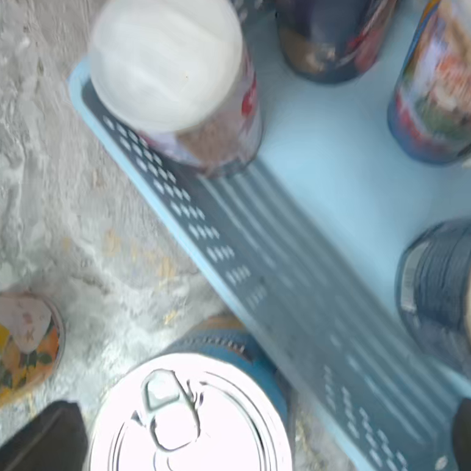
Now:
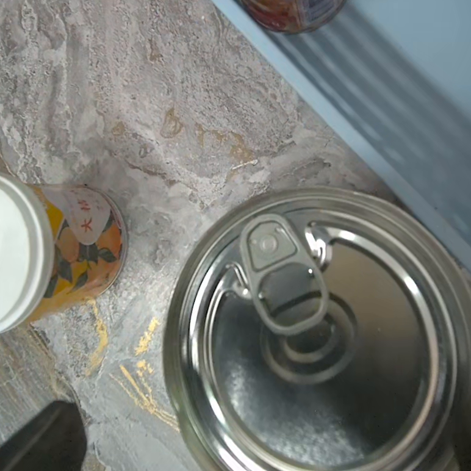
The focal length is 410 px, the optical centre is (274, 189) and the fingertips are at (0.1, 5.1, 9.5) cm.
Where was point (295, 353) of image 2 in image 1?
[174, 468]
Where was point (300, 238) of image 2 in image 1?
[184, 387]
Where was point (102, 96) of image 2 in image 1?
[52, 213]
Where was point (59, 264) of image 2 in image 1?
[2, 375]
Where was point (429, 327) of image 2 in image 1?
[266, 454]
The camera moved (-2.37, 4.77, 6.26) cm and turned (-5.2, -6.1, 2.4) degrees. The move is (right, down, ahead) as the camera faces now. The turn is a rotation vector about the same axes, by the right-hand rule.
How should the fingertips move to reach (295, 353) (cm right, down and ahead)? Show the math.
Same point in image 1: (174, 468)
Lens distortion: small
With the camera's turn undone = (174, 468) rotated by (5.2, 6.1, -2.4) degrees = (233, 415)
Shift in x = 233 - 295 = -62 px
Pixels from centre = 233 - 274 = -41 px
Depth = (focal length * move right - pixels from centre * move ahead) / shift = (410 * (-2.37) - (-41) * 6.26) / (-62) = (-971.7 - (-256.66)) / (-62) = -715.04 / (-62) = 11.5 cm
Right of the camera ≈ 0.6 cm
Down from the camera ≈ 4.3 cm
From the fingertips = (right, down, depth) - fingertips = (0.6, 4.3, 11.5) - (0.1, 5.1, 9.5) = (0.5, -0.8, 2.0) cm
Is that point where the fingertips would close? no
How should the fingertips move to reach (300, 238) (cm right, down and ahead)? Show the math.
Same point in image 1: (184, 387)
Lens distortion: small, but non-square pixels can throw off triangulation
Depth by eye ≈ 11.4 cm
Right of the camera = (x - centre x) * depth / focal length = (300 - 274) * 11.4 / 410 = 0.7 cm
Down from the camera = (y - centre y) * depth / focal length = (238 - 189) * 11.4 / 410 = 1.4 cm
From the fingertips = (right, down, depth) - fingertips = (0.7, 1.4, 11.4) - (0.1, 5.1, 9.5) = (0.6, -3.7, 1.9) cm
Is that point where the fingertips would close? no
